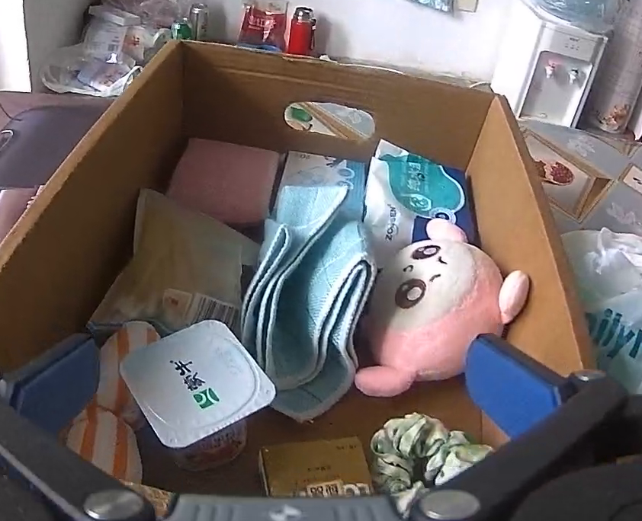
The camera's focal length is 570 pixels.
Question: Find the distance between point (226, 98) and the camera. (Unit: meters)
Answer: Somewhere near 0.480 m.

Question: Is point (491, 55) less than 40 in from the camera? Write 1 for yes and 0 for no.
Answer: 0

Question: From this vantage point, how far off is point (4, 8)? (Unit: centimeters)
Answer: 122.7 cm.

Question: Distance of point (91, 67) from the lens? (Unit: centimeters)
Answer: Close to 152.3 cm.

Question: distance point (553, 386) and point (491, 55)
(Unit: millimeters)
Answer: Roughly 2026 mm.

